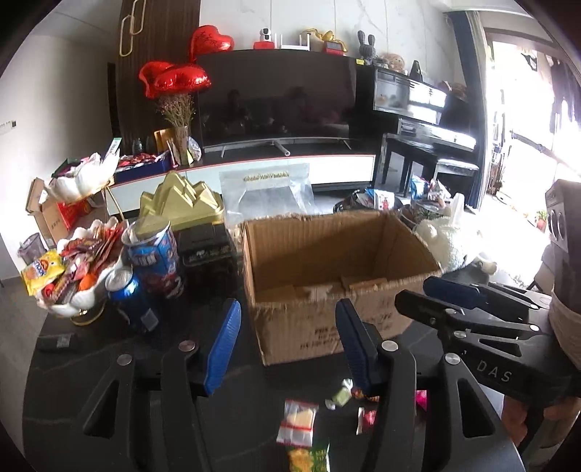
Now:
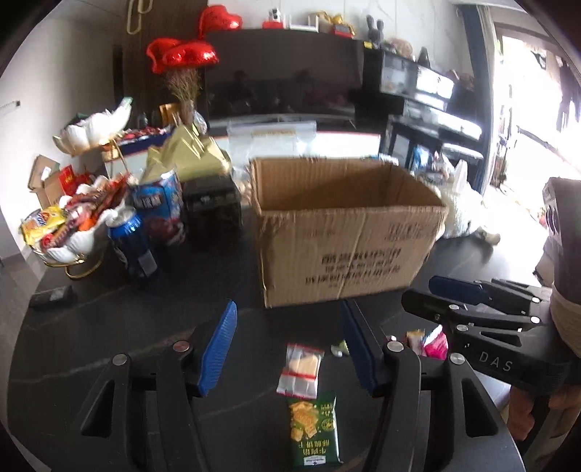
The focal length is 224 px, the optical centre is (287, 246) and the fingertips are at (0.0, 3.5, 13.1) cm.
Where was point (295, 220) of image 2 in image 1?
[287, 309]
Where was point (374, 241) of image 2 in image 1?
[365, 313]
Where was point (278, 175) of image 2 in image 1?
[271, 237]
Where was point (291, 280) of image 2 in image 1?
[286, 348]
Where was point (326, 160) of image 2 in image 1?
[319, 217]
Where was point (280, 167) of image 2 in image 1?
[272, 229]
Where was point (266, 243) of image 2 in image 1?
[260, 326]
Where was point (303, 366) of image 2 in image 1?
[300, 419]
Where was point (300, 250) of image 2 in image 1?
[294, 328]
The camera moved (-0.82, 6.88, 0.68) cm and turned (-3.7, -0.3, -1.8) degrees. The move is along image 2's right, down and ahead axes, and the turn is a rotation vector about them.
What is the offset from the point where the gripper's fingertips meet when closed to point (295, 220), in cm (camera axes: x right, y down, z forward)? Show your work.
Match in image 1: (287, 309)
Lens distortion: small
With the camera's turn undone = (287, 309) rotated by (3.7, 0.3, 1.8) degrees = (286, 294)
Parallax in y = 294 − 220 = 74 px
Pixels from centre = 294 − 246 = 48 px
Depth = (focal length × move down − pixels from centre × move ahead) / parallax = (224 × 6.88 − 48 × 0.68) / 74 = (1541.12 − 32.64) / 74 = 1508.48 / 74 = 20.4 cm
Right of the camera = (x − centre x) × depth / focal length = (295 − 287) × 20.4 / 224 = 0.7 cm
Down from the camera = (y − centre y) × depth / focal length = (220 − 246) × 20.4 / 224 = -2.4 cm
From the fingertips = (right, down, depth) − fingertips = (0.7, -2.4, 20.4) − (0.0, 3.5, 13.1) = (0.7, -5.9, 7.3) cm
Would the fingertips close on that exact spot? no
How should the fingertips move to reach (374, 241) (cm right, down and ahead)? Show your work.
Match in image 1: (365, 313)
Lens distortion: too large to triangulate
Estimated depth ≈ 23.2 cm
Right of the camera ≈ 9.5 cm
Down from the camera ≈ -0.6 cm
From the fingertips = (right, down, depth) − fingertips = (9.5, -0.6, 23.2) − (0.0, 3.5, 13.1) = (9.5, -4.1, 10.1) cm
Would the fingertips close on that exact spot? no
